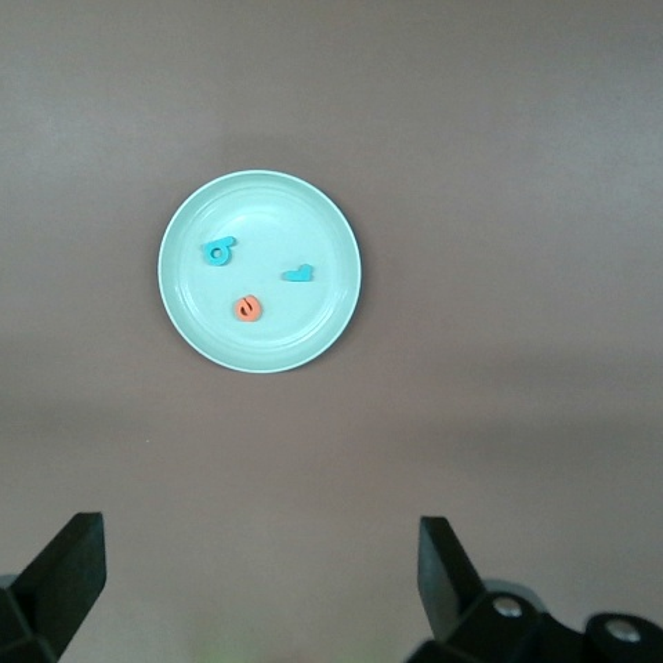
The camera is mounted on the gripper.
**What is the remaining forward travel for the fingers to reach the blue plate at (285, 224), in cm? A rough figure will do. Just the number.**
38

